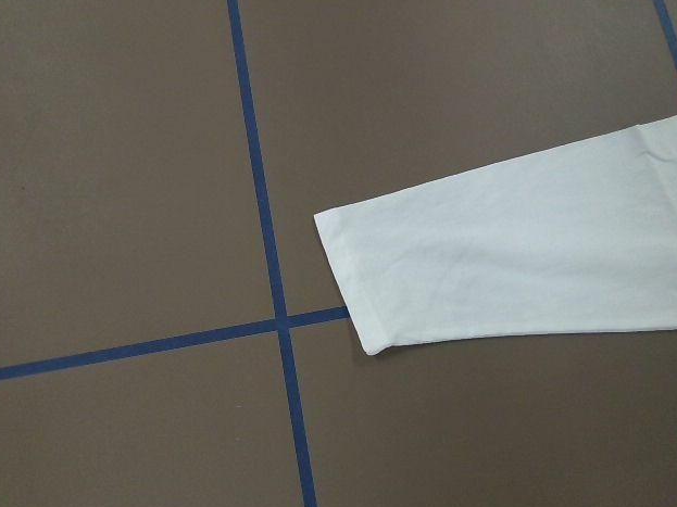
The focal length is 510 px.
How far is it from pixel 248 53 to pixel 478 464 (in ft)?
1.348

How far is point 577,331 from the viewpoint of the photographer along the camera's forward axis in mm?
418

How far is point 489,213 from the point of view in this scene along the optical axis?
43.9 cm

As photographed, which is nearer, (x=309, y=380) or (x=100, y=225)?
(x=309, y=380)

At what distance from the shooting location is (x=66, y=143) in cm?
45.8

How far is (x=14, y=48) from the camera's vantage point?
478 mm

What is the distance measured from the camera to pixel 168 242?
1.439 feet

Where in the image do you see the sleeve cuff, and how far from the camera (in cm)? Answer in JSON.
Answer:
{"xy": [351, 273], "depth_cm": 43.0}

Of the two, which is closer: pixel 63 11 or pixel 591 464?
pixel 591 464

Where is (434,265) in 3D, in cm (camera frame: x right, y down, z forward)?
(8.1, 1.0, 43.0)

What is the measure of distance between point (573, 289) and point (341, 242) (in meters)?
0.199

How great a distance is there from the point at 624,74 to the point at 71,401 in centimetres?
56.3

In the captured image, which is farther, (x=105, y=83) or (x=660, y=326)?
(x=105, y=83)

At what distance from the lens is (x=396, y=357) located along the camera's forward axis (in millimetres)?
417

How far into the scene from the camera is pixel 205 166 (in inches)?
17.78

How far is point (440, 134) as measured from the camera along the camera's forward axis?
45.4 centimetres

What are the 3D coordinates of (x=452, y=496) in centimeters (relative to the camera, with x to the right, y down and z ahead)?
(9.0, 19.1, 39.6)

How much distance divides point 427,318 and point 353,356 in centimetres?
6.9
